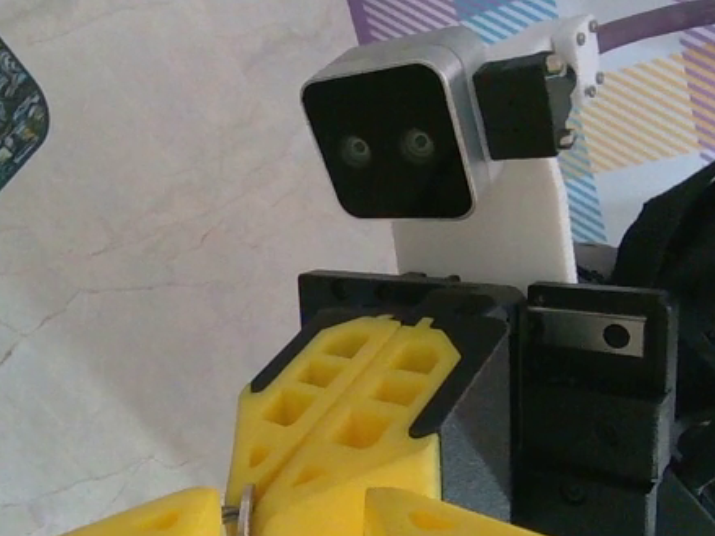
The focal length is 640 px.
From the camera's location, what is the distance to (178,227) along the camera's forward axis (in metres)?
0.339

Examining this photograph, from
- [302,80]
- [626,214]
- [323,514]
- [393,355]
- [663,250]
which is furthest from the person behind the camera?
[626,214]

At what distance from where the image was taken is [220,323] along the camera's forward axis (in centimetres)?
35.8

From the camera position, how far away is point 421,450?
0.117 metres

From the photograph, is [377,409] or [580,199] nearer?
[377,409]

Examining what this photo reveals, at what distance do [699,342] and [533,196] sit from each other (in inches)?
3.32

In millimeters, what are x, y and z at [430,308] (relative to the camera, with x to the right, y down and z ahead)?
(17, 10, 158)

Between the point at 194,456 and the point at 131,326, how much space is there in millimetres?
77

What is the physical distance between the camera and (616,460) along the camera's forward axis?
157 millimetres

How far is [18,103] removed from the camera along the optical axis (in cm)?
17.6

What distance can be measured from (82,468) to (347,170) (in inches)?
7.17

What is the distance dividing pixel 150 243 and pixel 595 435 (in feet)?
0.765

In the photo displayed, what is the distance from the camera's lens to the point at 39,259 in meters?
0.258

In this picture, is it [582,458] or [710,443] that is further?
[710,443]

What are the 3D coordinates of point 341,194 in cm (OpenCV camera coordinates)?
(-0.5, -2.0, 17.7)

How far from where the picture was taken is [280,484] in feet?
0.385

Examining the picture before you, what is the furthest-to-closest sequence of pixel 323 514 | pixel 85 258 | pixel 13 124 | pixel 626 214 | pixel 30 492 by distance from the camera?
pixel 626 214 > pixel 85 258 > pixel 30 492 > pixel 13 124 > pixel 323 514

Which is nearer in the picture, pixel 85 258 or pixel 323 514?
pixel 323 514

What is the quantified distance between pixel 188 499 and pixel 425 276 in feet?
0.413

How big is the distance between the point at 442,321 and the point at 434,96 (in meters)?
0.051

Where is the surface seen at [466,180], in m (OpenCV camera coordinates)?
(0.026, -0.021, 0.156)

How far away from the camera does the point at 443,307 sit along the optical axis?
15.7cm

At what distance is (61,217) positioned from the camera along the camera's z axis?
0.271m
